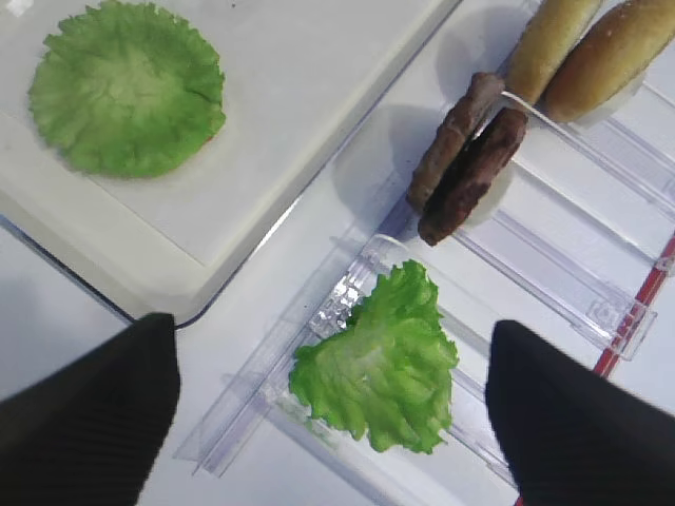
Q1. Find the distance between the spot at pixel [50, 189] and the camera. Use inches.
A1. About 12.9 in

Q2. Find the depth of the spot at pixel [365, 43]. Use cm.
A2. About 36.7 cm

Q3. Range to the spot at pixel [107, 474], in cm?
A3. About 8.8 cm

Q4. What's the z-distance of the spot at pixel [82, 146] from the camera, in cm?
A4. About 31.6 cm

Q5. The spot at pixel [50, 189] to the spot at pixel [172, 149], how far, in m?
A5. About 0.082 m

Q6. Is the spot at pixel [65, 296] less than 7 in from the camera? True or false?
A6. False

